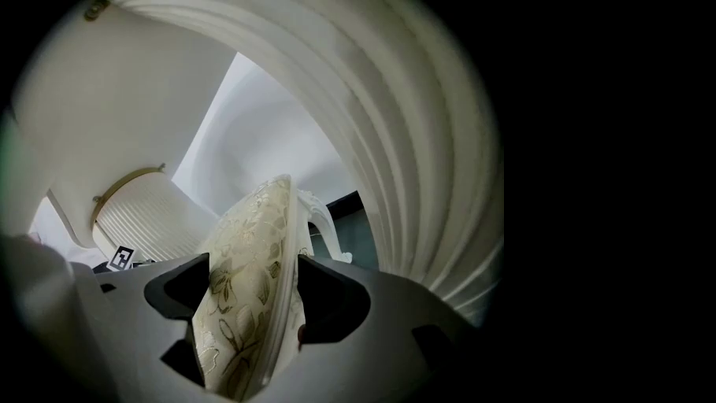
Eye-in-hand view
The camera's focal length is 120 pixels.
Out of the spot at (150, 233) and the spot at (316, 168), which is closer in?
the spot at (150, 233)

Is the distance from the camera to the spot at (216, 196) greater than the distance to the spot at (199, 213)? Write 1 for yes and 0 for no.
1

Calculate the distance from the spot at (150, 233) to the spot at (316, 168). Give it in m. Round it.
0.61 m

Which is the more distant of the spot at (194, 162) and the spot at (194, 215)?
the spot at (194, 162)

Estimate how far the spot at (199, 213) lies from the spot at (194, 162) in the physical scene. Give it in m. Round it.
0.38 m

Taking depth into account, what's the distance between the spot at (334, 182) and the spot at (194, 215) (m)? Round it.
0.55 m

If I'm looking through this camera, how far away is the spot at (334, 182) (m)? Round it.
0.45 m

